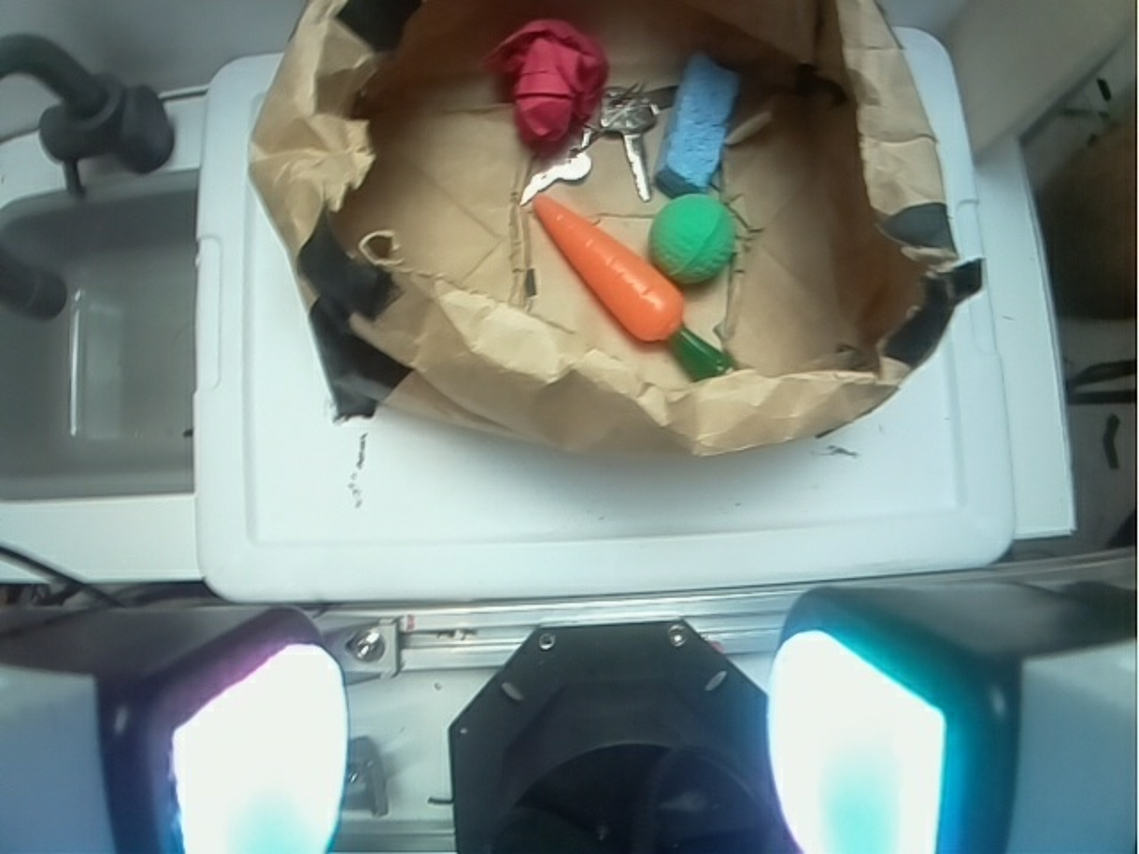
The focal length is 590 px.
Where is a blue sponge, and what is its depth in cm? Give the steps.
Location: (686, 164)
Endpoints: (670, 120), (725, 135)
Size in the image = √((725 - 670)² + (135 - 120)²) = 57 px
True size ≈ 2.8 cm
Distance from the camera = focal length · true size / size in the image = 590 · 2.8 / 57 = 29.0 cm
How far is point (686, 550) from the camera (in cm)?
28.7
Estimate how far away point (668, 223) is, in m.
0.273
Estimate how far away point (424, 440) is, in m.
0.289
